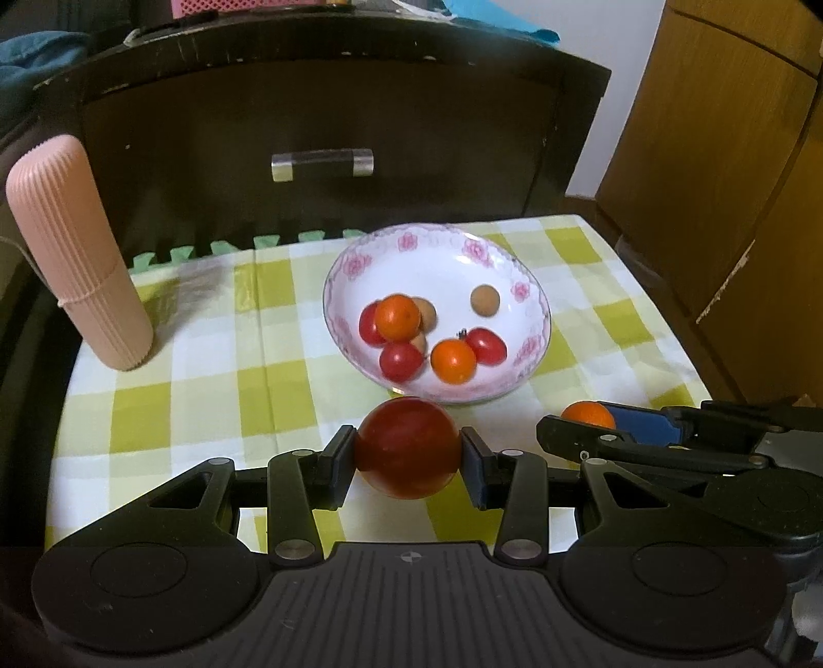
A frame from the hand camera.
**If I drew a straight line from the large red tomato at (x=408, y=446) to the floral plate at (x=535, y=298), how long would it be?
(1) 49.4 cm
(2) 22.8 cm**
(2) 22.8 cm

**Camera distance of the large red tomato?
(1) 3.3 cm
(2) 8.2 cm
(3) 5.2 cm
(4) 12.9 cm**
(4) 12.9 cm

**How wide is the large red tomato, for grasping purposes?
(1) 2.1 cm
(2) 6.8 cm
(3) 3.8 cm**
(3) 3.8 cm

